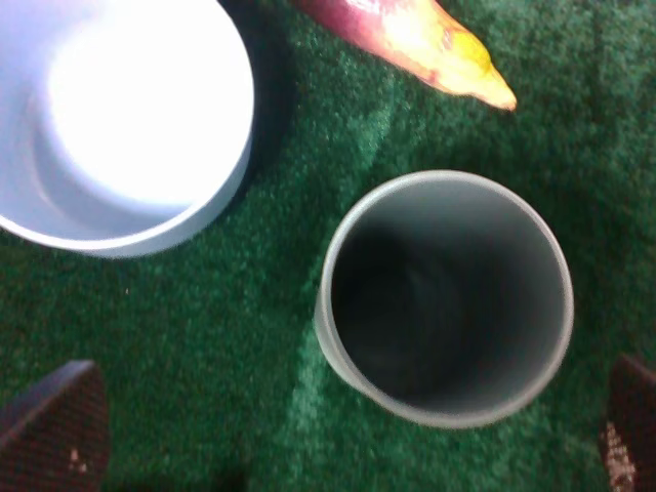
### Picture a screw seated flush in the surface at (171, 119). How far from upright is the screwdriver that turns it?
roughly 4°

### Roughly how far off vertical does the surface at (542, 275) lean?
roughly 1°

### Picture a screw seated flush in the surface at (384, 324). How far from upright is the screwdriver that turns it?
roughly 2°

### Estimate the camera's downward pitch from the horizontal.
roughly 79°

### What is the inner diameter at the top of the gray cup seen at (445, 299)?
roughly 6.5 centimetres

